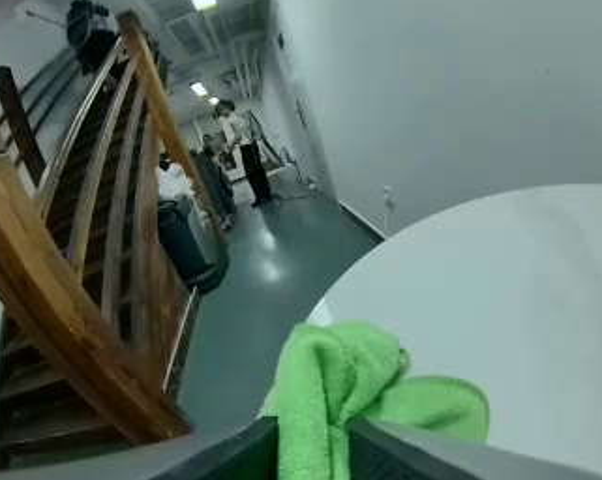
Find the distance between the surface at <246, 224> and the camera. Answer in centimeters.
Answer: 316.0 centimeters
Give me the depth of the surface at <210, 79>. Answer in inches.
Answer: 151.9 inches
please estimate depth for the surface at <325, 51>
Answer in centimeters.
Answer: 164.0 centimeters
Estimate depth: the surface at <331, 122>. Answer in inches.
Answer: 81.3 inches
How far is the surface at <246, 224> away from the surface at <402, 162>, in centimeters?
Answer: 223.0 centimeters
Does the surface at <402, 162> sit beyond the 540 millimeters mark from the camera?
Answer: Yes
